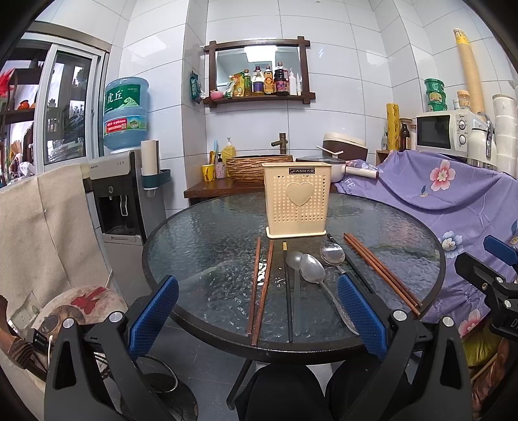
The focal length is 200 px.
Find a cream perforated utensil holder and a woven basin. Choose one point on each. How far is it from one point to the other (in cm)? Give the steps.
Cream perforated utensil holder: pixel (295, 187), depth ≈ 38.7 cm
Woven basin: pixel (243, 168), depth ≈ 98.6 cm
Offset across the image ≈ 24.1 cm
Depth offset = 98.6 - 38.7 = 59.9 cm
Straight-line distance = √(offset across the image² + depth offset²) = √(24.1² + 59.9²) = 64.6 cm
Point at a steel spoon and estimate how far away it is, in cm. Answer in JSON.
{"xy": [311, 269], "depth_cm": 28.2}
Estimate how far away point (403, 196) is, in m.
0.749
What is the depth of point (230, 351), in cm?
18.2
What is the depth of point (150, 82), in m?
0.834
